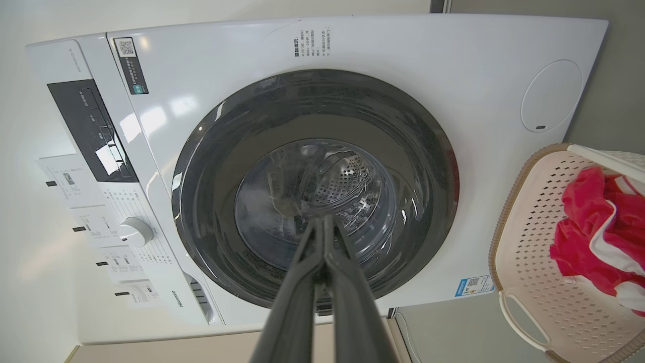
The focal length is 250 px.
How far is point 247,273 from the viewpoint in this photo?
50.7 centimetres

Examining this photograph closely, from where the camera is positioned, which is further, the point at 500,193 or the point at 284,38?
the point at 500,193

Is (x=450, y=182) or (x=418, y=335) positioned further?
(x=418, y=335)

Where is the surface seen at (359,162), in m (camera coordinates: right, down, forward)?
(0.066, -0.072, 0.457)

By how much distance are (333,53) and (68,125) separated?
0.434m

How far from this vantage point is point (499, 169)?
0.464 m

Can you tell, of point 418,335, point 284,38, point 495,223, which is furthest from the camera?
point 418,335

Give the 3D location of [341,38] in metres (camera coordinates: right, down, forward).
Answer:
(0.025, -0.218, 0.329)

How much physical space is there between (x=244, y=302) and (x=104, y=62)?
523 mm

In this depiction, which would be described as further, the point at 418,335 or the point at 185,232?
the point at 418,335

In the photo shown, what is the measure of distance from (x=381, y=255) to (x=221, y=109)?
0.409m

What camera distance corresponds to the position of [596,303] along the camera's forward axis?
16.07 inches

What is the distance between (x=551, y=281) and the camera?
466 mm

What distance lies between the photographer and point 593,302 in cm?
41.3

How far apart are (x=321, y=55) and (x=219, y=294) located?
1.779 ft

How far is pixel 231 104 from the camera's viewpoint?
1.113 ft

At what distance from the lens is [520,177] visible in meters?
0.400

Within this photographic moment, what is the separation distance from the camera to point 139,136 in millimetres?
383

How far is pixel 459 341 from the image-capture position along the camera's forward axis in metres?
0.942

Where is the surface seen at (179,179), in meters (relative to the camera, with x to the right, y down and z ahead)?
(-0.220, -0.034, 0.377)

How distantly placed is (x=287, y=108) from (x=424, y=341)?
1.379 metres

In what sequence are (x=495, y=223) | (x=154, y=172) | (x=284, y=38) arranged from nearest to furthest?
1. (x=284, y=38)
2. (x=154, y=172)
3. (x=495, y=223)

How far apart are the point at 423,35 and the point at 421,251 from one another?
0.379 metres
